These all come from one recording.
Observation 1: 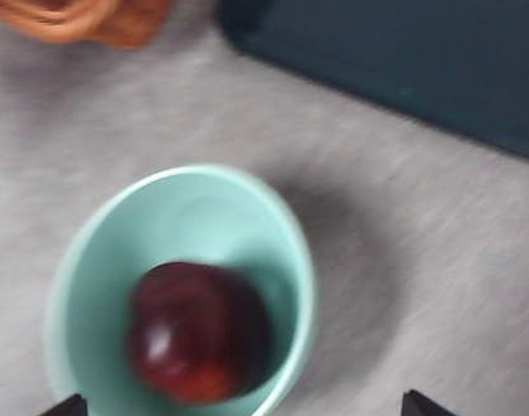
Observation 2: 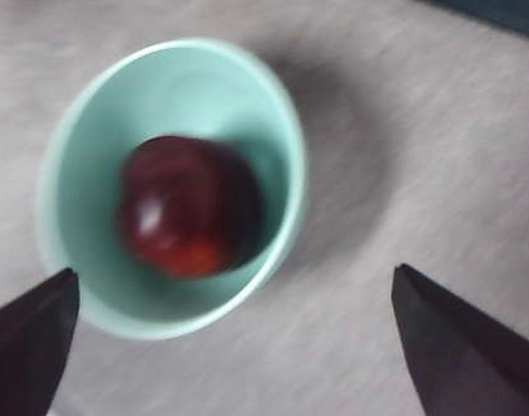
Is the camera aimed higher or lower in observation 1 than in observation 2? Higher
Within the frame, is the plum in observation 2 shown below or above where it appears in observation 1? Above
